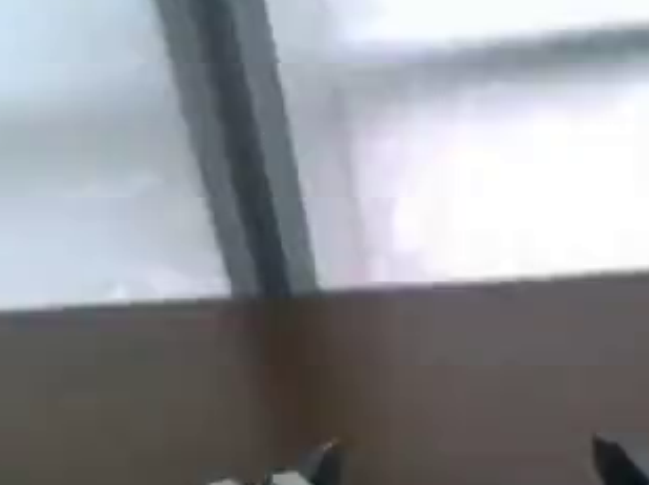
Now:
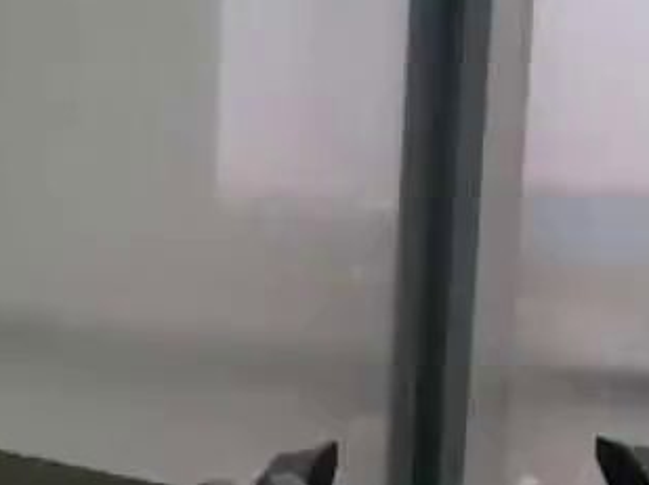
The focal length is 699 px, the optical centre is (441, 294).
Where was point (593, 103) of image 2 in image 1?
out of view
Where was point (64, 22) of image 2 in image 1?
out of view
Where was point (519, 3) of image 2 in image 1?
out of view
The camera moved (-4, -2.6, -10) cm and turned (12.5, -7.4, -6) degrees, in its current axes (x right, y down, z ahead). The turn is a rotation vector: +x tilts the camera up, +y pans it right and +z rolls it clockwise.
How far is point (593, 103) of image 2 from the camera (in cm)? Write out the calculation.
In image 1: out of view, so can't triangulate
Depth ≈ 81.4 cm
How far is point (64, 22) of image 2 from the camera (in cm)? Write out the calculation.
In image 1: out of view, so can't triangulate
Depth ≈ 96.0 cm
